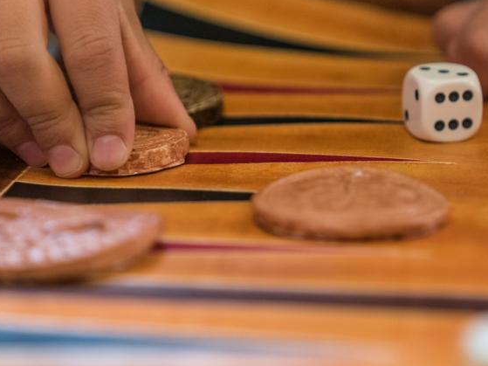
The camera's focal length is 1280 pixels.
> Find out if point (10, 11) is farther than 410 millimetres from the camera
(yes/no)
No
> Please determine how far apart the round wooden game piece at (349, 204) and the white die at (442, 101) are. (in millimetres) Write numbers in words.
Fifty-two millimetres
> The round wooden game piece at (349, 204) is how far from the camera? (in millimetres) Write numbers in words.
Two hundred nineteen millimetres
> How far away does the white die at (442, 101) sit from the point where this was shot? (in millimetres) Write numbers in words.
Two hundred sixty-three millimetres
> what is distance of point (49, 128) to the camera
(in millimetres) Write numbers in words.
Two hundred forty-four millimetres
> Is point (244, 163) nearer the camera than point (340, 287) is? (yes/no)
No
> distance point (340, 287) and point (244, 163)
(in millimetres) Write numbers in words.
Fifty-eight millimetres
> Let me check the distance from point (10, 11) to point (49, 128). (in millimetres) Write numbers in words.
Twenty-three millimetres
